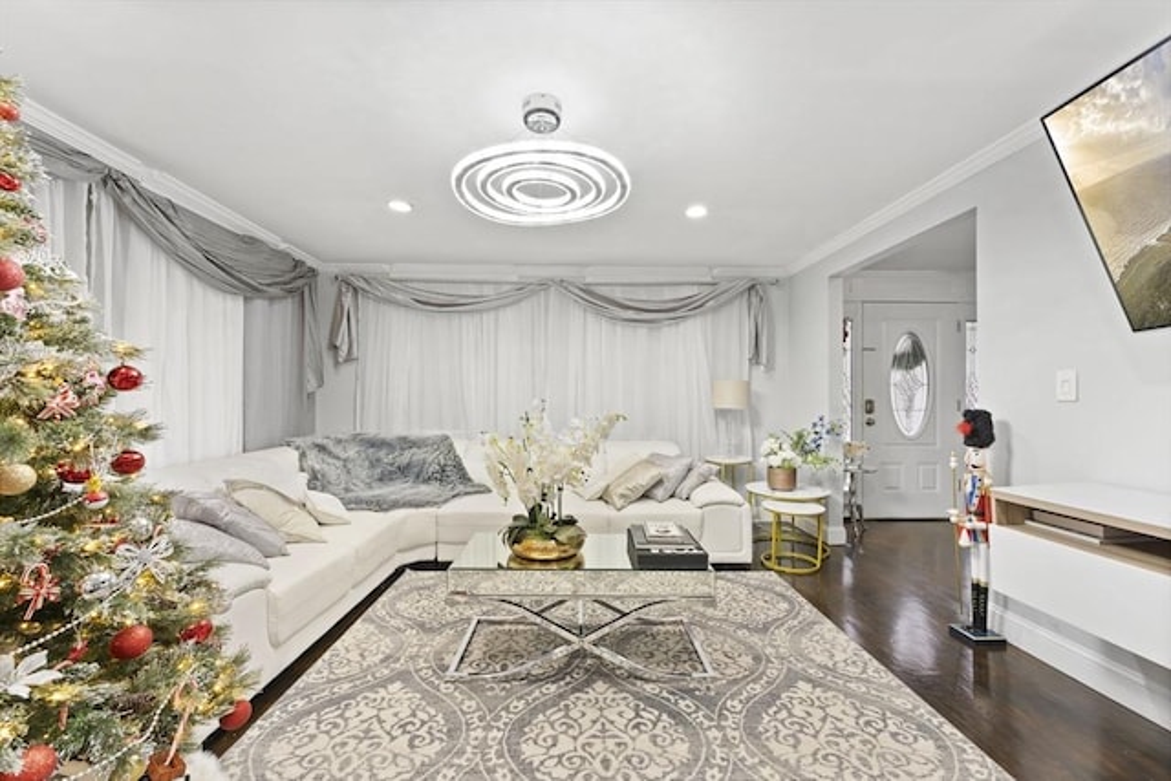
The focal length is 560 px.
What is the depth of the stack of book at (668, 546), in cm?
250.0
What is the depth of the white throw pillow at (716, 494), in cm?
391.2
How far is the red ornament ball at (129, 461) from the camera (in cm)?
117.8
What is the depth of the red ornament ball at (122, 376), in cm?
117.0
